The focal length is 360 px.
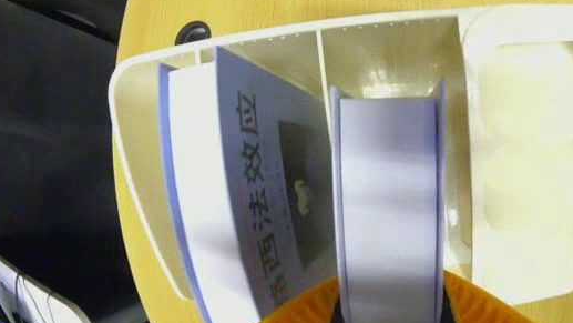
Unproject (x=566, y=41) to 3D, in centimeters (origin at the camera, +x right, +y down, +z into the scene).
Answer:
(16.3, -8.1, 15.1)

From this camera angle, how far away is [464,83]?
17.9cm

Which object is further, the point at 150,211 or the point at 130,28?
the point at 130,28

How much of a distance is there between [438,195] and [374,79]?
0.237 m

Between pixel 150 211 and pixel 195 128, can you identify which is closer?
pixel 195 128

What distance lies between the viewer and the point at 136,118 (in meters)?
0.296

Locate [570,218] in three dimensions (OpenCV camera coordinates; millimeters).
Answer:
(182, 49, 177)

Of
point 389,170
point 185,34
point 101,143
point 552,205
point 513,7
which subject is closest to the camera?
point 389,170

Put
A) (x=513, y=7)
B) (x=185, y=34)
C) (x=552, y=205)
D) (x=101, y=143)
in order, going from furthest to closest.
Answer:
(x=101, y=143) → (x=185, y=34) → (x=552, y=205) → (x=513, y=7)

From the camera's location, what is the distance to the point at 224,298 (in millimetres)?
165

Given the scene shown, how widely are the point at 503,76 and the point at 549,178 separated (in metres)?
0.082

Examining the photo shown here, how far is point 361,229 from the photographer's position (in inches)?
4.57

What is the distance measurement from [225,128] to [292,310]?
0.304ft

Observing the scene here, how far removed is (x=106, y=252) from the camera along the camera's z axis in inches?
40.87

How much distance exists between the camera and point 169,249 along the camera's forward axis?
32.3 centimetres

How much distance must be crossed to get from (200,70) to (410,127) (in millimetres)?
105

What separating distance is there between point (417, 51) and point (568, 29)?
113 millimetres

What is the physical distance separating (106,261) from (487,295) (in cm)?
119.5

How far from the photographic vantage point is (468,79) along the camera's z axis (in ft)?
0.571

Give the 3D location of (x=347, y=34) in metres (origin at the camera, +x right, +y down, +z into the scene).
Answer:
(0.034, -0.086, 0.199)

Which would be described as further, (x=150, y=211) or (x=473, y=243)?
(x=150, y=211)

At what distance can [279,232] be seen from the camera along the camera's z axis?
0.201m

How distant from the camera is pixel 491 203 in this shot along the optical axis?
195 mm
